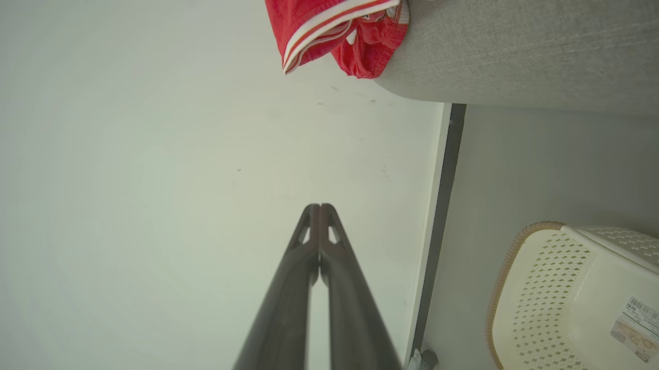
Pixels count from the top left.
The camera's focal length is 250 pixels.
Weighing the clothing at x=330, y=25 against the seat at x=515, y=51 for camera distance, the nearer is the seat.
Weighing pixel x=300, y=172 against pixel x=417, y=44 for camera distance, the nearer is pixel x=417, y=44.
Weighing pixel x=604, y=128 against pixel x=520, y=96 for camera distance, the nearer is pixel x=520, y=96.
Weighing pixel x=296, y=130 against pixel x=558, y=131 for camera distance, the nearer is pixel x=558, y=131.
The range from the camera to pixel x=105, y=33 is 46.3 cm.
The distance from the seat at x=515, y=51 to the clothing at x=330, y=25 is 13.7 cm.
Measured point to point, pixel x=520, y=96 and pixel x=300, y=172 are 49.9 cm apart.
